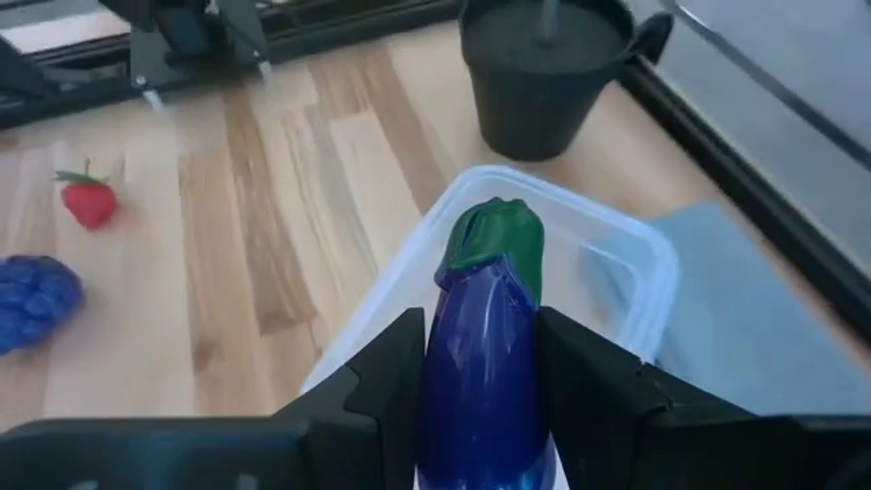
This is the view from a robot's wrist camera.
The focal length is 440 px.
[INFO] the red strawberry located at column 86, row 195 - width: 2.9 cm
